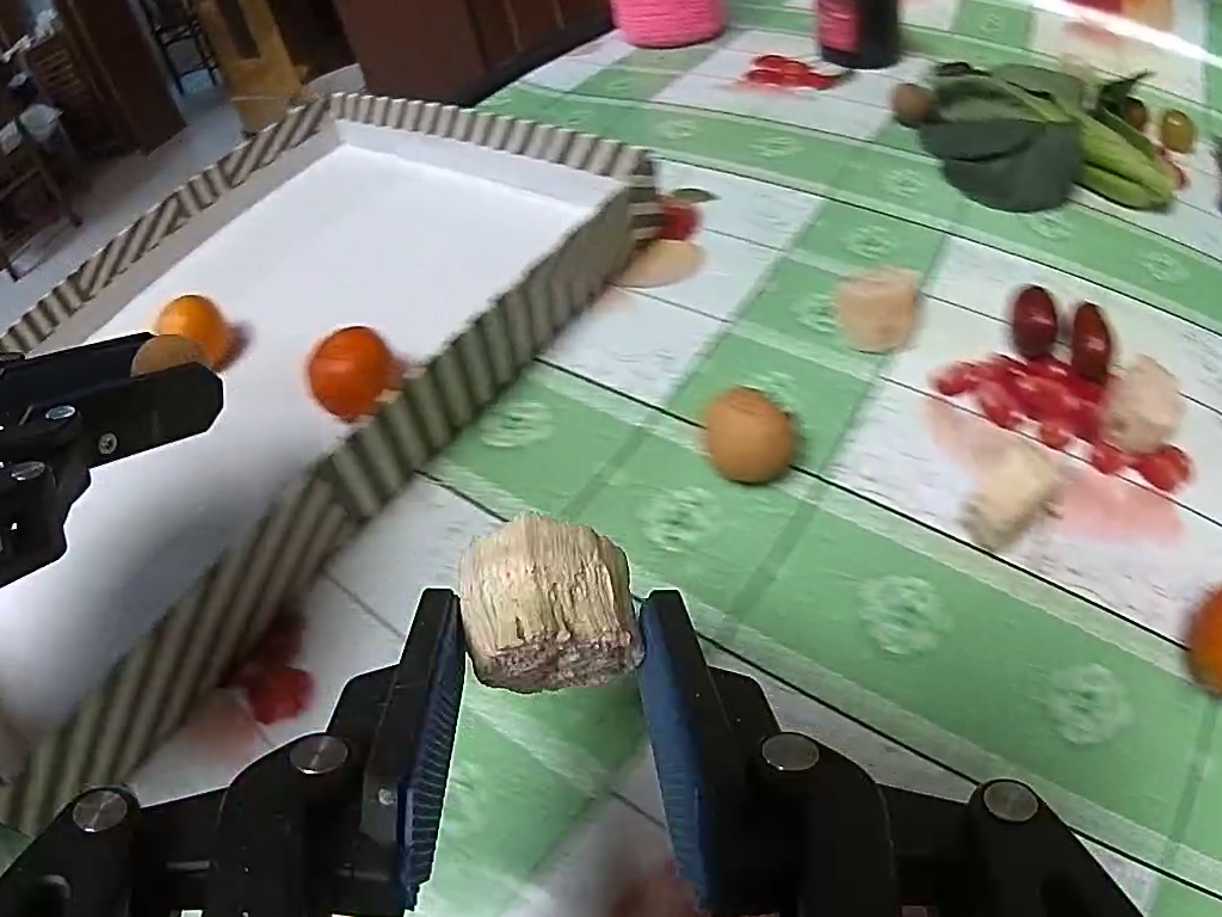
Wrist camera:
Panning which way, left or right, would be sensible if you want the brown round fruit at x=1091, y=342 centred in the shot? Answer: right
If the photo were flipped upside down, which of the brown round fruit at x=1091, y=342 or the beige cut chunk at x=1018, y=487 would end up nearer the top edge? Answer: the beige cut chunk
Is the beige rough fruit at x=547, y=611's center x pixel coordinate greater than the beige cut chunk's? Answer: no
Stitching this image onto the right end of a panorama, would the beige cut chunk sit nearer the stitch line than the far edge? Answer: no
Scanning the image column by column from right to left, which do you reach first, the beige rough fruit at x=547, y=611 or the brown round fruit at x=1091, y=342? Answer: the brown round fruit
